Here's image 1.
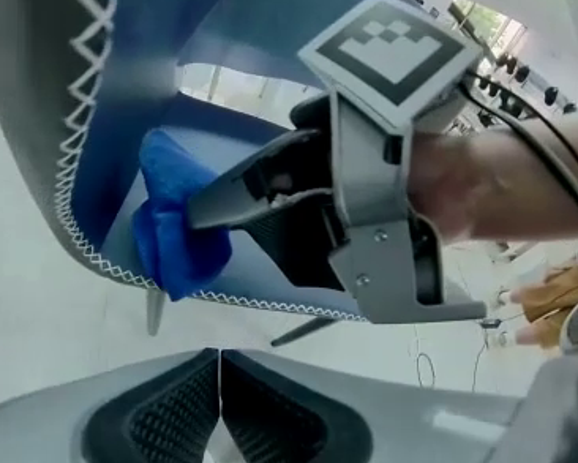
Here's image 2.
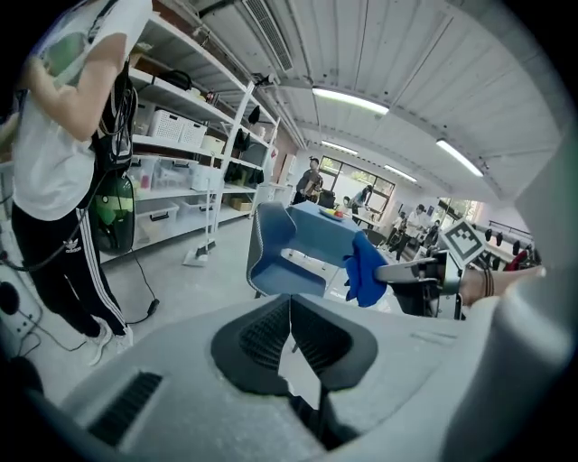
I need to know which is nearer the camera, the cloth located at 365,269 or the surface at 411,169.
cloth located at 365,269
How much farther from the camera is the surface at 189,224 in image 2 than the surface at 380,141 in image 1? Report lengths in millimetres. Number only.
1244
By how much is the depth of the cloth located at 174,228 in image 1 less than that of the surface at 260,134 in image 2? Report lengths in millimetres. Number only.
1781
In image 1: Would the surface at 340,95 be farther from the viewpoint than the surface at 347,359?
no
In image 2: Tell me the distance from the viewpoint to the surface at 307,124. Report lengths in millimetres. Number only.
3788
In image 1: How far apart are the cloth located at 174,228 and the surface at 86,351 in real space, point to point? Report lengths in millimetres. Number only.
556
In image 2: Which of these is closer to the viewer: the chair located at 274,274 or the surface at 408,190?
chair located at 274,274
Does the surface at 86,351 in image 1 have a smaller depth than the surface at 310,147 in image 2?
yes
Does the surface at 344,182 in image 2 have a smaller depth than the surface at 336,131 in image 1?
no
